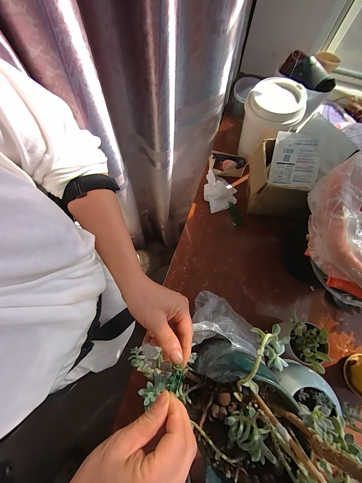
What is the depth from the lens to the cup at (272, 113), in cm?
53.7
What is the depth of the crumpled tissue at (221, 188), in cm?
58.8
